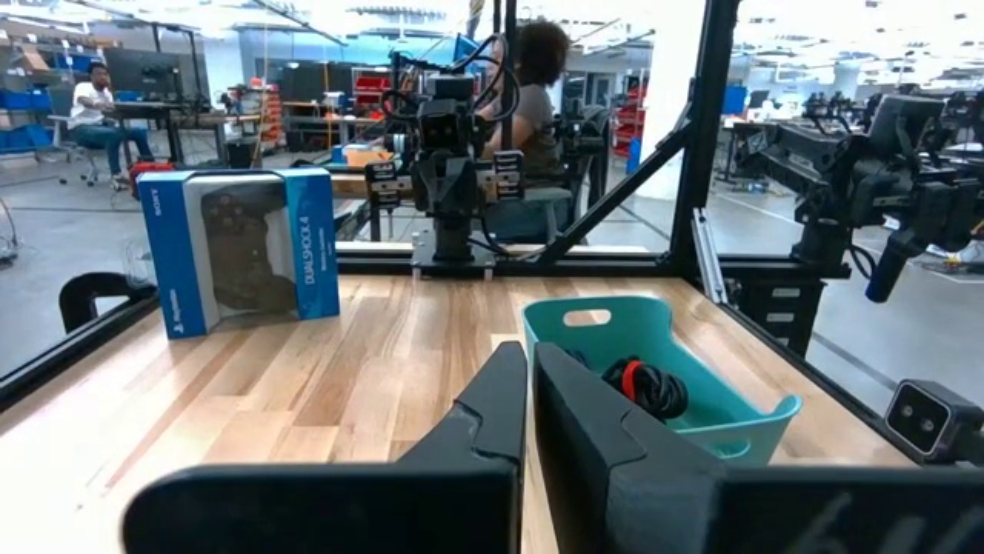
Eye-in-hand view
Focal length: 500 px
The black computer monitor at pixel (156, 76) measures 13.8 inches across.
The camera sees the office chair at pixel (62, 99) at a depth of 174.2 inches.
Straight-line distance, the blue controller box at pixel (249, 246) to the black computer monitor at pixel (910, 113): 31.9 inches.
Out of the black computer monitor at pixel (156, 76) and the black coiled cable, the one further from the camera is the black computer monitor.
